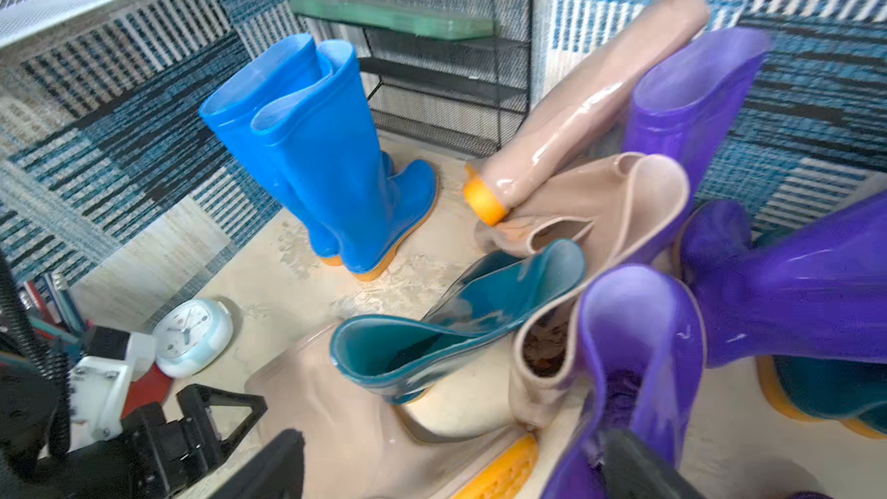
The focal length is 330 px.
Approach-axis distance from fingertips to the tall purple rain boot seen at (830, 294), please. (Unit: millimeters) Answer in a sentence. In the pointing direction, the distance still to close between the jaws and the tall purple rain boot seen at (830, 294) is 157 millimeters.
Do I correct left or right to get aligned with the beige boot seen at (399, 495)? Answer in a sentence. With the gripper as reference, the beige boot seen at (399, 495) sits to the left.
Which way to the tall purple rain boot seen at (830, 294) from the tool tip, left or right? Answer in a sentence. With the gripper as reference, the tall purple rain boot seen at (830, 294) sits to the right.
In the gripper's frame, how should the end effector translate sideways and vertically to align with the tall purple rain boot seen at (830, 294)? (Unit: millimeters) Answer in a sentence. To line the gripper up with the tall purple rain boot seen at (830, 294) in its own frame, it should move 286 millimeters to the right and 45 millimeters down.
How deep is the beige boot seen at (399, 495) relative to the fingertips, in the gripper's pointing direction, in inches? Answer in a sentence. The approach-axis offset between the TCP and the beige boot seen at (399, 495) is 5.3 inches.
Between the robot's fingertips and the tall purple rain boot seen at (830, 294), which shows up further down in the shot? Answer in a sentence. In the shot, the robot's fingertips appear further down.
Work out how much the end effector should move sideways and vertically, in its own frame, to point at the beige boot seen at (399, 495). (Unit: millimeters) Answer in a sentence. The alignment correction needed for the beige boot seen at (399, 495) in the end effector's frame is 56 millimeters to the left and 246 millimeters down.
